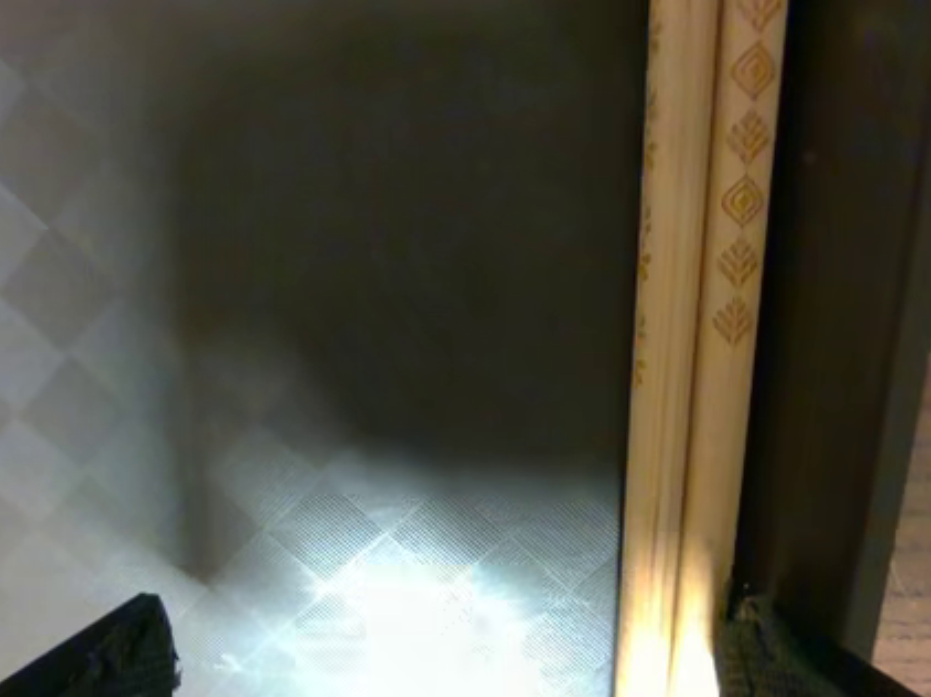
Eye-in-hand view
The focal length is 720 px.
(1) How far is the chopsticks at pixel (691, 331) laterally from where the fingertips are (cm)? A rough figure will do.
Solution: Right 3 cm
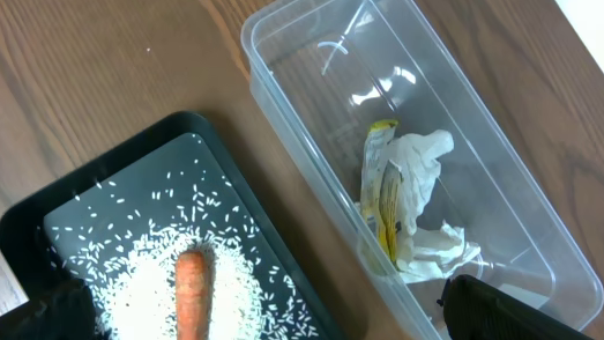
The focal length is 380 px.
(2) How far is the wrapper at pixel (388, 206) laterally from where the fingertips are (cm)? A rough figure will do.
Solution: Right 10 cm
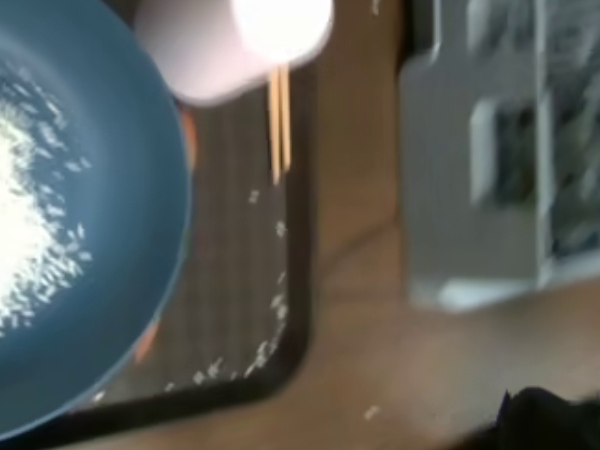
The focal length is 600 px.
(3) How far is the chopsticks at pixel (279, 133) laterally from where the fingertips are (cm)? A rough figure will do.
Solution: Right 4 cm
